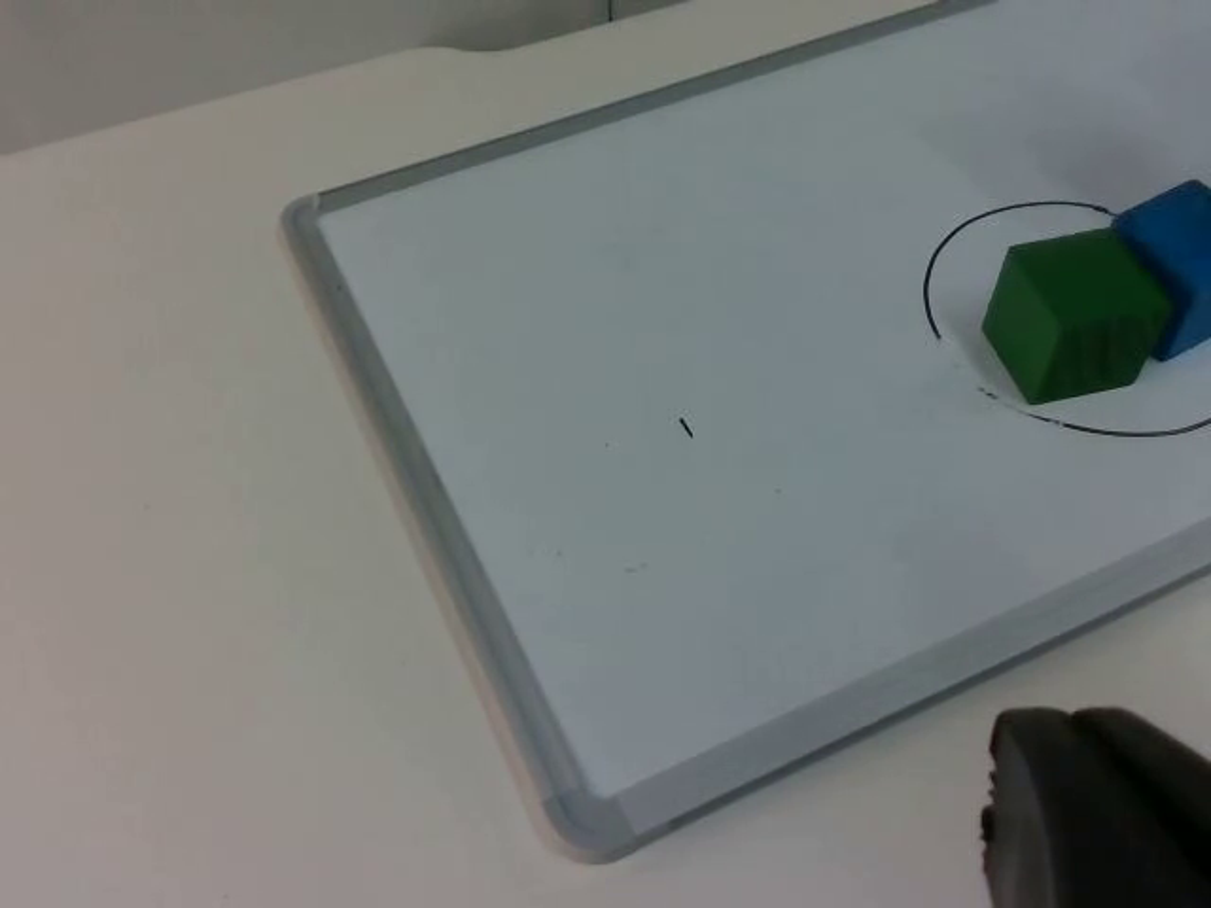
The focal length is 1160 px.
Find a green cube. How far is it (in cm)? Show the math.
Pixel: (1079, 313)
Opposite edges: (1061, 239), (1092, 393)
Size in the image = √((1092 − 1061)² + (393 − 239)²) = 157 px
True size ≈ 6.8 cm
Distance = focal length × true size / size in the image = 1160 × 6.8 / 157 = 50.2 cm
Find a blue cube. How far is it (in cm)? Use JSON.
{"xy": [1166, 231], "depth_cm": 50.2}
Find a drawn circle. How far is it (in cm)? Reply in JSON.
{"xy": [1162, 383], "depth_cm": 51.5}
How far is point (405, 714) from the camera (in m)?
0.428
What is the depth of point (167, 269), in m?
0.598
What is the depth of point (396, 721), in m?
0.426
